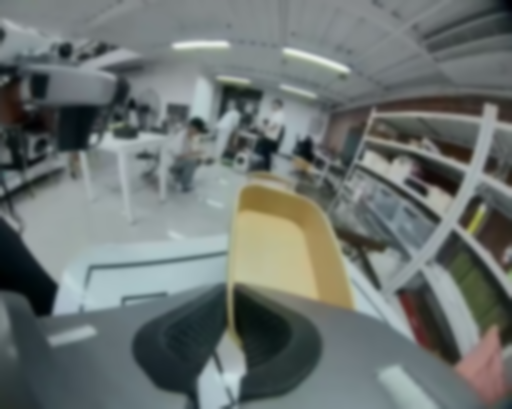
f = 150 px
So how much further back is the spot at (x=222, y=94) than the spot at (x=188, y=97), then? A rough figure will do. 0.9 meters
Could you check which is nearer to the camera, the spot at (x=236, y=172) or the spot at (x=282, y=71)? the spot at (x=236, y=172)
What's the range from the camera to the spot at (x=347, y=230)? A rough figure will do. 0.8 meters
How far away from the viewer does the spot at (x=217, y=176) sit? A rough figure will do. 2.7 meters
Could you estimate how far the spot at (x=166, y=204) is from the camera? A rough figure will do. 1.6 meters
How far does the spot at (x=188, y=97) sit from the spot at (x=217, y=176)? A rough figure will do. 3.6 meters
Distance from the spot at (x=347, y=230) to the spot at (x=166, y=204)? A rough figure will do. 1.8 meters
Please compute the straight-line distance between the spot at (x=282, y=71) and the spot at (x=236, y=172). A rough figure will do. 3.7 meters
